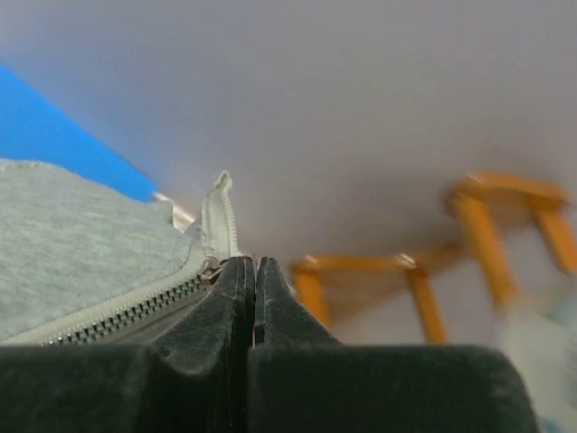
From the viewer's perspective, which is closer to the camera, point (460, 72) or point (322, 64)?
point (460, 72)

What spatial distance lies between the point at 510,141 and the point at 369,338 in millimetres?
308

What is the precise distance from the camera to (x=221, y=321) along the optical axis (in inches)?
3.50

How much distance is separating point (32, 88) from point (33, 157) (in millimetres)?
86

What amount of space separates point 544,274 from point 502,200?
0.219ft

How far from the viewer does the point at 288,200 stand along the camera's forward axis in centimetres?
44.1

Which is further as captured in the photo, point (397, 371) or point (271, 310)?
point (271, 310)

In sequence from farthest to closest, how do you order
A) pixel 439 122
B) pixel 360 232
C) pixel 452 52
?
1. pixel 360 232
2. pixel 439 122
3. pixel 452 52

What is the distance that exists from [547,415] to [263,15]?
29.3cm

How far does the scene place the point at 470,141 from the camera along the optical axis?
32.2 cm

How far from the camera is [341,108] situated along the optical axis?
344mm

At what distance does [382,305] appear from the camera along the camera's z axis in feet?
1.568

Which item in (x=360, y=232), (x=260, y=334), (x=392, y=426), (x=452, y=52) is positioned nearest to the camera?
(x=392, y=426)

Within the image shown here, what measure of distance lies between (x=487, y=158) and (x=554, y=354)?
160 mm

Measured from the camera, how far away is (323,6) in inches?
11.54

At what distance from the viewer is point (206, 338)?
8.0cm

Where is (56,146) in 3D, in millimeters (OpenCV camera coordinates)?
(-247, -75, 464)

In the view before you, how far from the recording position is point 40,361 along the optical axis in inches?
1.27

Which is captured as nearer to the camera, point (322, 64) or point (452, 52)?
point (452, 52)

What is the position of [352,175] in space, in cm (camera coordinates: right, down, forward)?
(5.5, -3.5, 38.6)

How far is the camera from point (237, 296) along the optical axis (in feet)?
0.342

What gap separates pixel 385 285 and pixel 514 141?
17.9 centimetres

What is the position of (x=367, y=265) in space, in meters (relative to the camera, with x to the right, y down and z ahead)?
(0.066, 0.041, 0.381)
